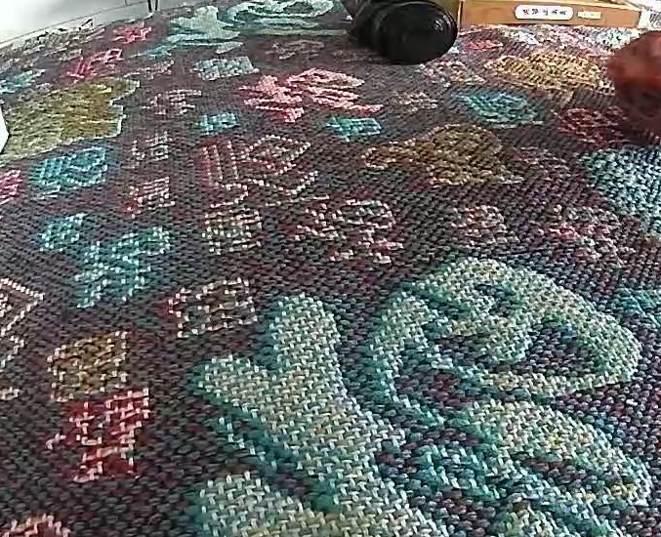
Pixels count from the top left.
The distance between the lens and the point at <414, 477> is 12.4 cm.
In this image, the depth of the point at <50, 249> is roughly 20.1 cm.
The depth of the point at <516, 115> is 27.3 cm.
Looking through the camera, the point at <613, 285> is about 17.6 cm away.
Between the point at <513, 191> and the point at <89, 70>, the one that lies farther from the camera is the point at <89, 70>.
Judging by eye, the point at <328, 40> is 36.4 cm from the camera.
